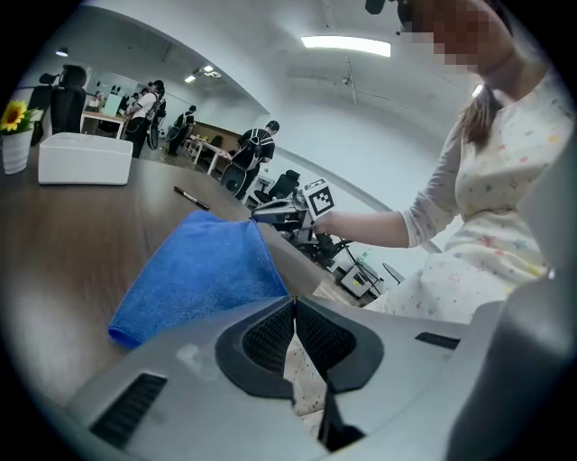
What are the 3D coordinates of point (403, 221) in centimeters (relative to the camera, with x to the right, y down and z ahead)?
(27.0, -2.1, 27.5)

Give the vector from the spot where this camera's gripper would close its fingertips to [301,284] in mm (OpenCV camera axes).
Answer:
(15, 73, 193)

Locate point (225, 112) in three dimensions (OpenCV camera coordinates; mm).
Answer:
(-2062, -3734, 3218)

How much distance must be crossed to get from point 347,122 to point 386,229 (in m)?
2.844

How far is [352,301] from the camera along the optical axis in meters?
1.754

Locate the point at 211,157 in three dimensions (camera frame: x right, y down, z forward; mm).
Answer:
(-2439, -2247, 3503)

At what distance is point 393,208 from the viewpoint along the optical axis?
1.930 metres

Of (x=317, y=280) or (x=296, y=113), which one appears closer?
(x=317, y=280)

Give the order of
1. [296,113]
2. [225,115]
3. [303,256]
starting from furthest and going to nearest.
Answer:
[225,115]
[296,113]
[303,256]

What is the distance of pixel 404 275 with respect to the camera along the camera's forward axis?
1.833 metres

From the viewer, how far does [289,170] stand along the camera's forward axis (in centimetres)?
268.4

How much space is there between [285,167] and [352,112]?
175.0 centimetres

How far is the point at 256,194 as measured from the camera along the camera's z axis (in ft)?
8.254

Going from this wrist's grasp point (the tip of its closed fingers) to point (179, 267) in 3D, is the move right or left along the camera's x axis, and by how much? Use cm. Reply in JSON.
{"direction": "left", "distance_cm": 17.4}

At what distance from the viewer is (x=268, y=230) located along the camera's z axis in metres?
0.479

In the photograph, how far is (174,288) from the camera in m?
0.137

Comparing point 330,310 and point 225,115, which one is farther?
point 225,115

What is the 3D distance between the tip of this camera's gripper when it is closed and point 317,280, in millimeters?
266

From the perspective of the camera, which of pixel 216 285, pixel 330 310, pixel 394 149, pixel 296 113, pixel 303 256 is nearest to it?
pixel 330 310

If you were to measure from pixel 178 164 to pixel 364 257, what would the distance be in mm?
4513

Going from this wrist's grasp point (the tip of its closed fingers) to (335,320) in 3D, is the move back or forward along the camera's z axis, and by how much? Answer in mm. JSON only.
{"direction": "back", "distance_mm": 44}

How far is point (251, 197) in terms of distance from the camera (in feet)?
9.990

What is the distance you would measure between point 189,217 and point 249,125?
391.6 centimetres

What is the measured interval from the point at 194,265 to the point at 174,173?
0.515 meters

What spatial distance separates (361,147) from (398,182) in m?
0.886

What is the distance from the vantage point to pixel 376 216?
1.009 feet

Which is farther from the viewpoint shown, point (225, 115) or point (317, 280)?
point (225, 115)
